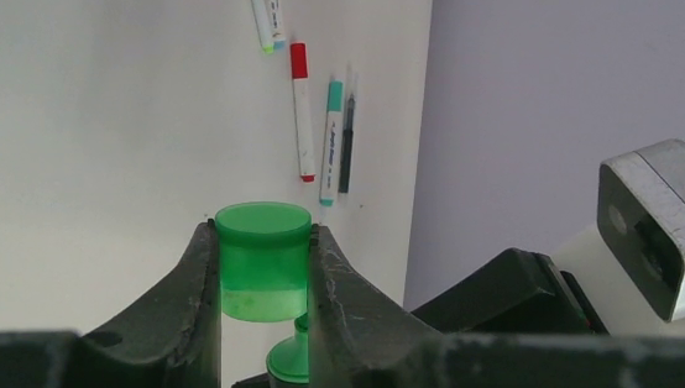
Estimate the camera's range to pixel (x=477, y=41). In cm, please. 81.9 centimetres
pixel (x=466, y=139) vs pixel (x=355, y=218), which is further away Pixel (x=466, y=139)
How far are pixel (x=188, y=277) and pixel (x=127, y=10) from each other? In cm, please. 24.6 centimetres
